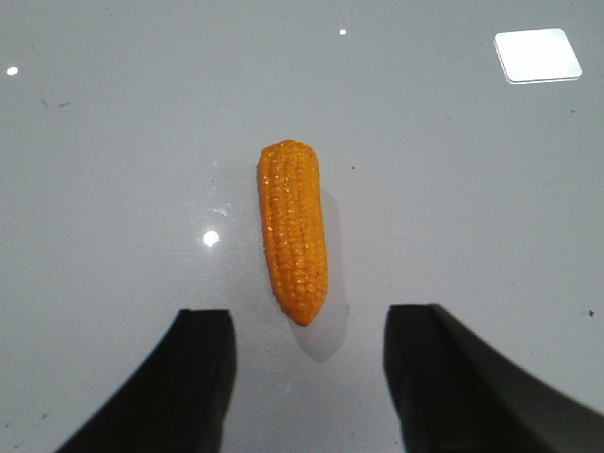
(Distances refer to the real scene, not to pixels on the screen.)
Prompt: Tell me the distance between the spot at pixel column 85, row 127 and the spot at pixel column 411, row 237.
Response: It's about 29.7 cm.

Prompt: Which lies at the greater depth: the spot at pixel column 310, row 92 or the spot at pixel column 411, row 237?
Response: The spot at pixel column 310, row 92.

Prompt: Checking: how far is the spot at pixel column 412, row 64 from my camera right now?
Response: It's roughly 42.4 cm from the lens.

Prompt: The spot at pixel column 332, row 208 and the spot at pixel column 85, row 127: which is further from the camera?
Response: The spot at pixel column 85, row 127 sits farther back.

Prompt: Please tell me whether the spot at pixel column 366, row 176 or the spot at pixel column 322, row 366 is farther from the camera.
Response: That's the spot at pixel column 366, row 176.

